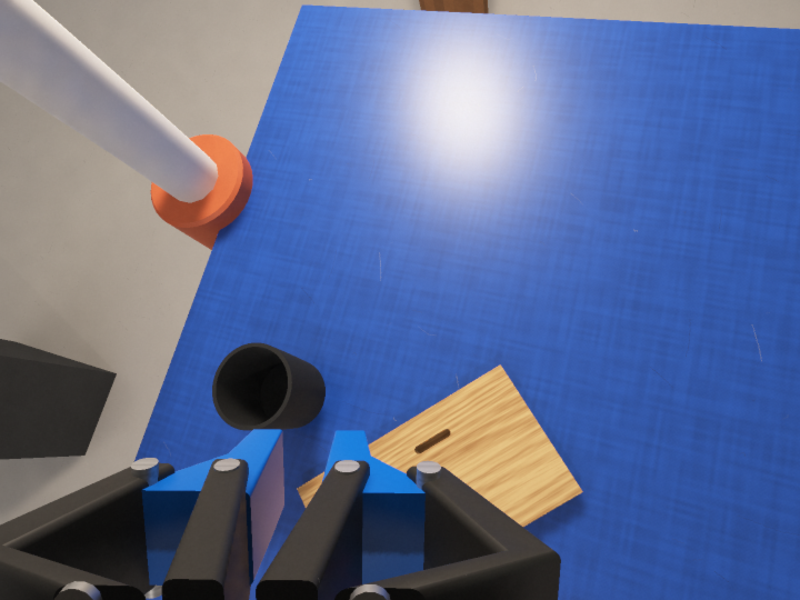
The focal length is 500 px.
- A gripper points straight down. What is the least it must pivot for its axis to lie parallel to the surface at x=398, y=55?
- Approximately 90°.
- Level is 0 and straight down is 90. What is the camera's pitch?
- Approximately 70°.
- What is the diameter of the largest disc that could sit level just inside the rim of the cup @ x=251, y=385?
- Approximately 2.0 inches.
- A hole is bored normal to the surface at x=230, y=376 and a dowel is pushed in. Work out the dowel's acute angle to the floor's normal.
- Approximately 89°.
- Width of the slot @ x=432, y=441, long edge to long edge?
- Approximately 0.2 inches.
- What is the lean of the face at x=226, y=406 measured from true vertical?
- Approximately 2°.
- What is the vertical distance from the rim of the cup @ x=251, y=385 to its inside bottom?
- Approximately 2.2 inches.
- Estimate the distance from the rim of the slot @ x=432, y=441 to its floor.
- Approximately 0.4 inches.
